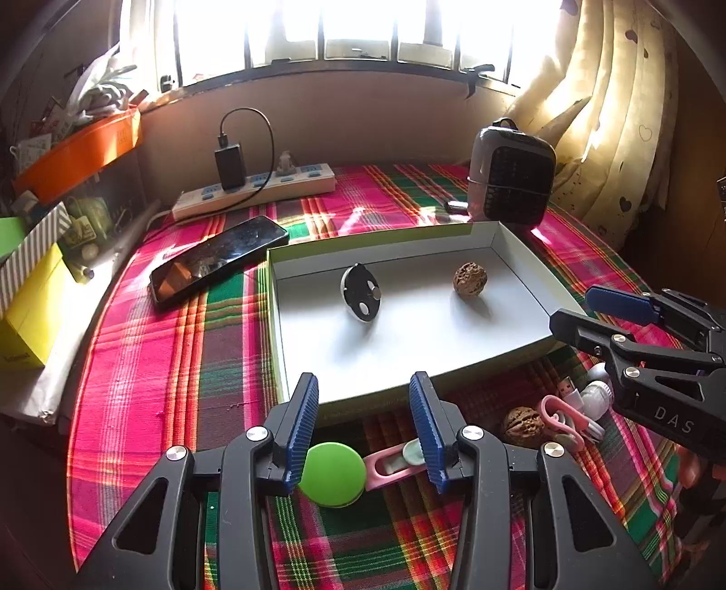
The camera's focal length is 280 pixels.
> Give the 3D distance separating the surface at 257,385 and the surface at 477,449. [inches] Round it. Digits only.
6
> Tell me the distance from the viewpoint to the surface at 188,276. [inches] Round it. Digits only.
9
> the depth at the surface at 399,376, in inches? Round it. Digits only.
7
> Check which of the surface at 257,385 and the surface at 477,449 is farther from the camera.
surface at 257,385
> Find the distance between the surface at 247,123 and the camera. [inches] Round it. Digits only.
16
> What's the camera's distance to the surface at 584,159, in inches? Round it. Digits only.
17
